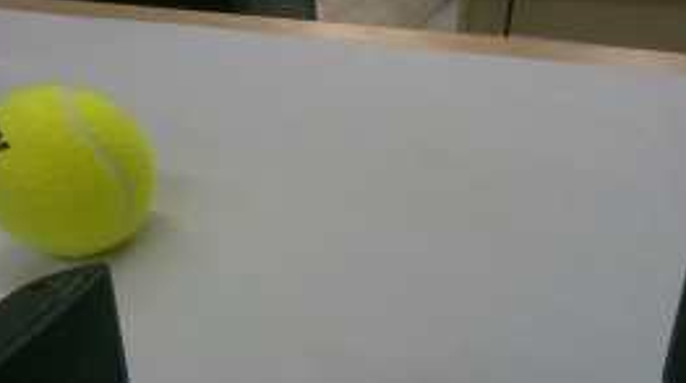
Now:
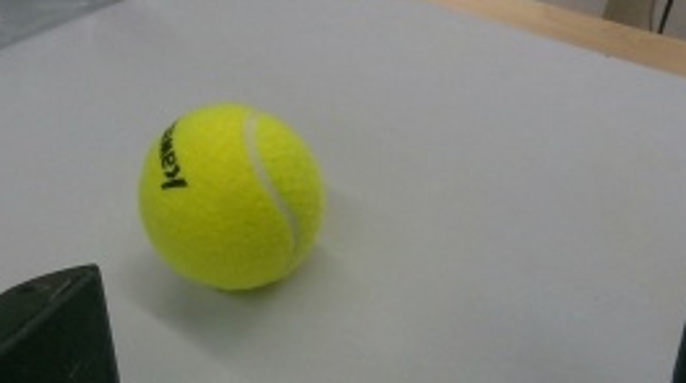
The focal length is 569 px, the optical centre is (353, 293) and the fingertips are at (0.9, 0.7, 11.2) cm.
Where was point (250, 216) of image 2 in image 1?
[74, 166]
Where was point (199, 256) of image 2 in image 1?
[34, 212]
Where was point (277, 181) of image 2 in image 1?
[96, 135]
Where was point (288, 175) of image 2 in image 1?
[106, 130]
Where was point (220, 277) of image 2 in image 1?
[59, 232]
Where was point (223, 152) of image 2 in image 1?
[40, 114]
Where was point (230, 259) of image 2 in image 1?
[64, 210]
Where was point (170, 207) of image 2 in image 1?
out of view
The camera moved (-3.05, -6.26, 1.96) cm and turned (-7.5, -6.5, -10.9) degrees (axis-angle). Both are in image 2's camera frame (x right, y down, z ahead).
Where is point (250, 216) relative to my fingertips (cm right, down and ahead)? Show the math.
In image 1: (74, 166)
Lens distortion: small
With the camera's turn undone = (74, 166) rotated by (7.5, 6.5, 10.9) degrees = (175, 48)
Parallax in y = 48 - 216 = -168 px
Pixels from centre = 48 - 293 = -245 px
Depth = (focal length * move down - pixels from centre * move ahead) / parallax = (569 * (-6.26) - (-245) * 1.96) / (-168) = (-3561.94 - (-480.2)) / (-168) = -3081.74 / (-168) = 18.3 cm
Right of the camera = (x - centre x) * depth / focal length = (250 - 353) * 18.3 / 569 = -3.3 cm
Down from the camera = (y - centre y) * depth / focal length = (216 - 293) * 18.3 / 569 = -2.5 cm
From the fingertips = (right, down, depth) - fingertips = (-3.3, -2.5, 18.3) - (0.9, 0.7, 11.2) = (-4.2, -3.2, 7.1) cm
Between the fingers? no
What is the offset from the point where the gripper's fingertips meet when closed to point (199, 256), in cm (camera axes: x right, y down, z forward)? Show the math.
In image 1: (34, 212)
Lens distortion: small
With the camera's turn undone = (34, 212) rotated by (7.5, 6.5, 10.9) degrees = (132, 89)
Parallax in y = 89 - 256 = -167 px
Pixels from centre = 89 - 293 = -204 px
Depth = (focal length * move down - pixels from centre * move ahead) / parallax = (569 * (-6.26) - (-204) * 1.96) / (-167) = (-3561.94 - (-399.84)) / (-167) = -3162.1 / (-167) = 18.9 cm
Right of the camera = (x - centre x) * depth / focal length = (199 - 353) * 18.9 / 569 = -5.1 cm
Down from the camera = (y - centre y) * depth / focal length = (256 - 293) * 18.9 / 569 = -1.2 cm
From the fingertips = (right, down, depth) - fingertips = (-5.1, -1.2, 18.9) - (0.9, 0.7, 11.2) = (-6.0, -1.9, 7.7) cm
Between the fingers? no
